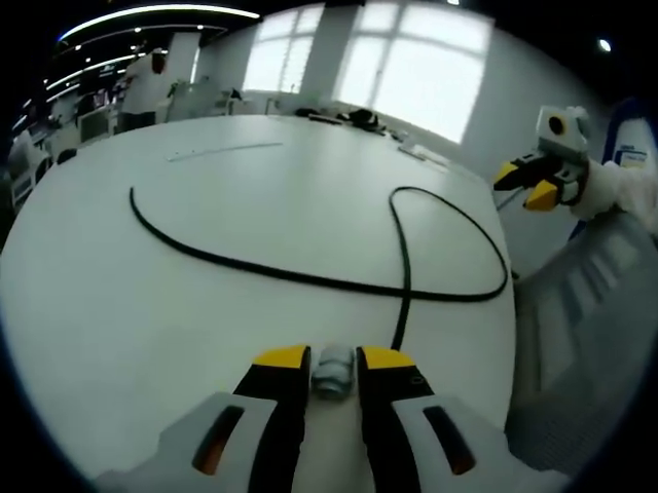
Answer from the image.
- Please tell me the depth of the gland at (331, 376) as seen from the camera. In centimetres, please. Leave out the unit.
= 9.2
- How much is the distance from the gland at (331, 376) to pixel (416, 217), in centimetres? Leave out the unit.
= 29.6
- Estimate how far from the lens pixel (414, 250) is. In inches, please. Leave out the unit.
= 9.7
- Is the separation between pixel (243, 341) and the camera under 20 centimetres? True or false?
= true
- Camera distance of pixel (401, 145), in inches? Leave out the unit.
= 48.2
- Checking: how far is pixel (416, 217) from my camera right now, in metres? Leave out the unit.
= 0.329
